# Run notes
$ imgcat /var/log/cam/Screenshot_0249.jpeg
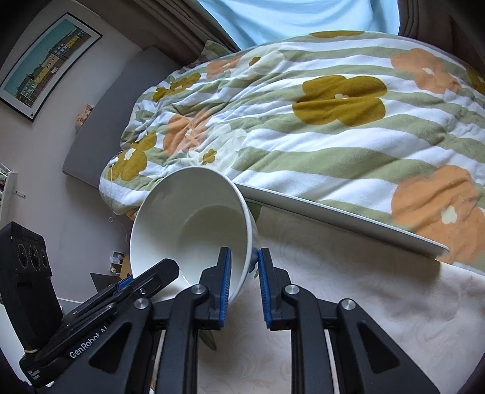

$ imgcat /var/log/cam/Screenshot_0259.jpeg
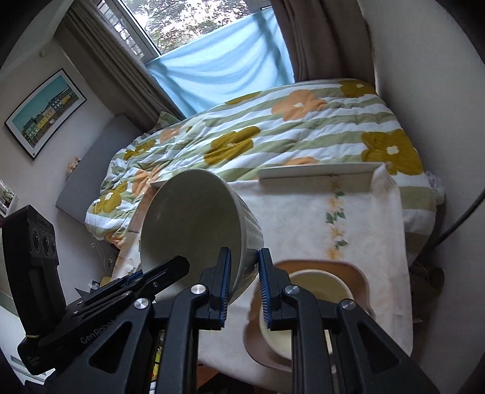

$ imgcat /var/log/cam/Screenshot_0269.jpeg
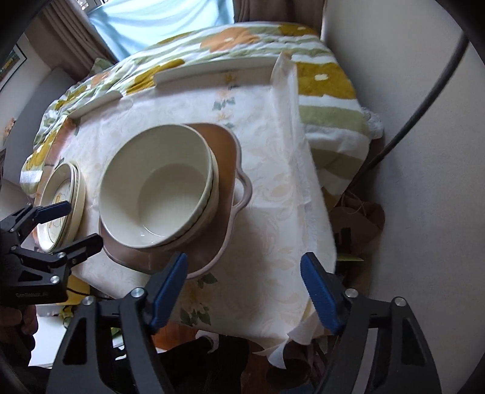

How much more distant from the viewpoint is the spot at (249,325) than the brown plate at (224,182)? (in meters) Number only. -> 0.021
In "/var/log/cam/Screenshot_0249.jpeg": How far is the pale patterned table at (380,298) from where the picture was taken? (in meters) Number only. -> 0.110
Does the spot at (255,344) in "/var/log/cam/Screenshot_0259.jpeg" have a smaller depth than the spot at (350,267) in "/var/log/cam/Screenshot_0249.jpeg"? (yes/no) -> No
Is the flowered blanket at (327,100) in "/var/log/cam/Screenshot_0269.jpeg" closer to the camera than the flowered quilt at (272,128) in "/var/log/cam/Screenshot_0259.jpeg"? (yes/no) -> Yes
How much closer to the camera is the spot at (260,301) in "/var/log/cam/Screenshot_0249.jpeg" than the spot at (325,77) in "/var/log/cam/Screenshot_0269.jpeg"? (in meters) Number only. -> 0.306
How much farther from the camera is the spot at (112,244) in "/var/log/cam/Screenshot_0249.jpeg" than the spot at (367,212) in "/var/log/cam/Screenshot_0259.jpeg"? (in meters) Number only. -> 0.756
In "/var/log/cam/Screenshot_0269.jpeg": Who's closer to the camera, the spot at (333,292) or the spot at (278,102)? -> spot at (333,292)
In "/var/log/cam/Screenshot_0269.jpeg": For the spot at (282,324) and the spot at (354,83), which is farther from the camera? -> spot at (354,83)
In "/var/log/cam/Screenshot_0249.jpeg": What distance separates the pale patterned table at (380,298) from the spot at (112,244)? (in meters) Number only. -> 1.372
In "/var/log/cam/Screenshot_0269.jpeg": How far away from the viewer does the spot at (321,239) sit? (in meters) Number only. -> 0.143
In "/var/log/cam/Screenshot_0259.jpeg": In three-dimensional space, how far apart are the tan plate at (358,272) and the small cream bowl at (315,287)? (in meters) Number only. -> 0.056
